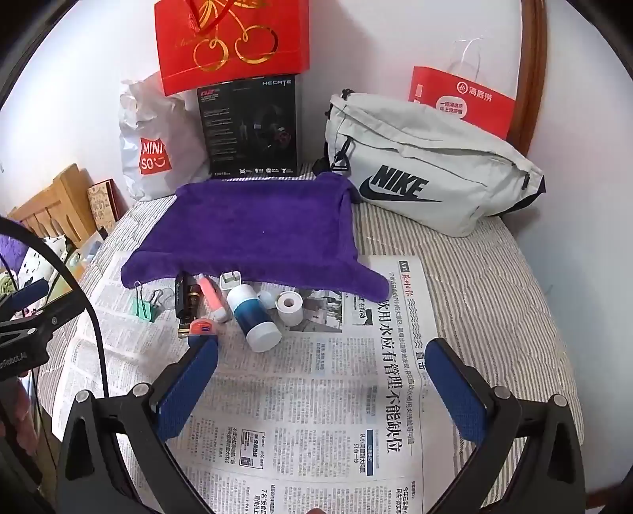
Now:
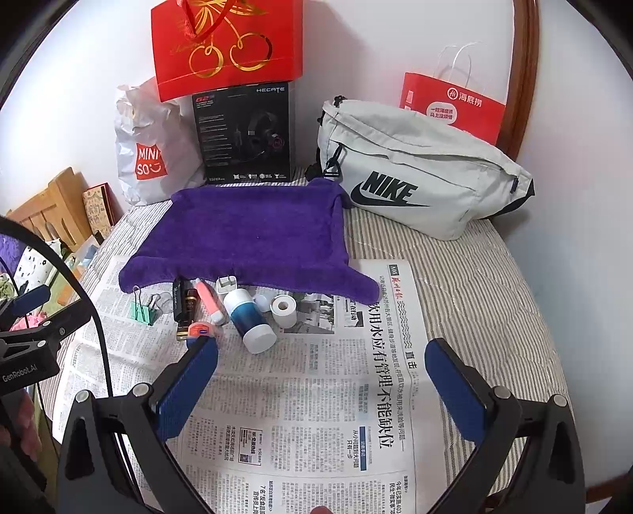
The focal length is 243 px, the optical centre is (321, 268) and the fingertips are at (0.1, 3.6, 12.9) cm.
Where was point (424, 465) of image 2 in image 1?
[432, 470]
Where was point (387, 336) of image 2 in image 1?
[396, 335]
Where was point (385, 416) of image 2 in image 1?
[394, 419]
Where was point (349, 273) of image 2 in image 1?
[358, 270]
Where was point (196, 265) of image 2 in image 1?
[199, 261]
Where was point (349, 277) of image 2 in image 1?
[358, 273]
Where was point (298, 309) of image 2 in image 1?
[305, 306]
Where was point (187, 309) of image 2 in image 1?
[189, 306]
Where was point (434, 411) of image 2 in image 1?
[444, 414]
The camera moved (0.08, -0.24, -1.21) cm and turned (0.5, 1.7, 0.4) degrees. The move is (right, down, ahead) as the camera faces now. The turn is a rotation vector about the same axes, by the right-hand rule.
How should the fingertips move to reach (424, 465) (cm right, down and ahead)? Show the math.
Same point in image 1: (432, 470)
Lens distortion: too large to triangulate
Depth ~ 17.0 cm
Right of the camera ~ 10.5 cm
Down from the camera ~ 20.1 cm
From the fingertips = (right, down, depth) - fingertips = (10.5, 20.1, 17.0) - (0.1, 3.6, 12.9) = (10.4, 16.5, 4.1) cm
Would closing now pinch that exact spot? no
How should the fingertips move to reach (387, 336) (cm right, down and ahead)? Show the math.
Same point in image 1: (396, 335)
Lens distortion: small
With the camera's turn undone = (396, 335) rotated by (-0.5, -1.7, -0.4) degrees = (389, 336)
Parallax in x = 389 - 387 = 2 px, too small to triangulate
Depth ~ 27.7 cm
Right of the camera ~ 7.8 cm
Down from the camera ~ 8.1 cm
From the fingertips = (right, down, depth) - fingertips = (7.8, 8.1, 27.7) - (0.1, 3.6, 12.9) = (7.7, 4.5, 14.8) cm
Would closing now pinch that exact spot? no
